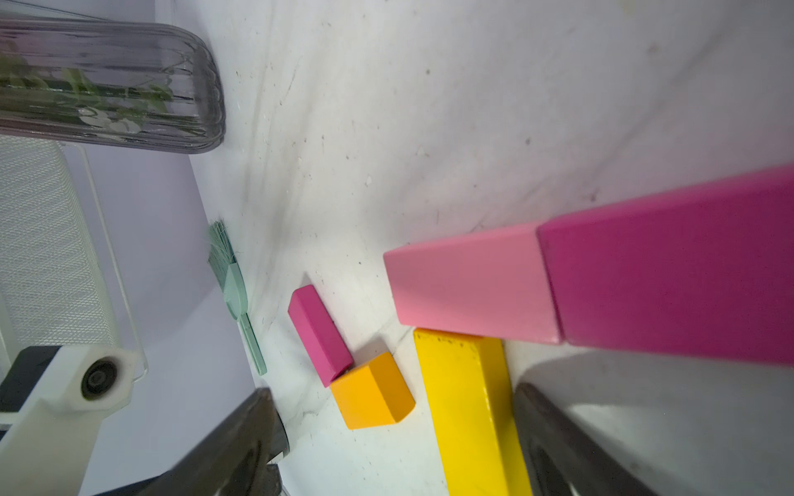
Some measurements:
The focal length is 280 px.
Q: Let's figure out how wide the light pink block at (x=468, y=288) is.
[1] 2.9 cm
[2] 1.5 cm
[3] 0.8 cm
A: [1] 2.9 cm
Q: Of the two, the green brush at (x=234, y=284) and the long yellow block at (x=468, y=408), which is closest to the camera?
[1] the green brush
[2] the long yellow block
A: [2] the long yellow block
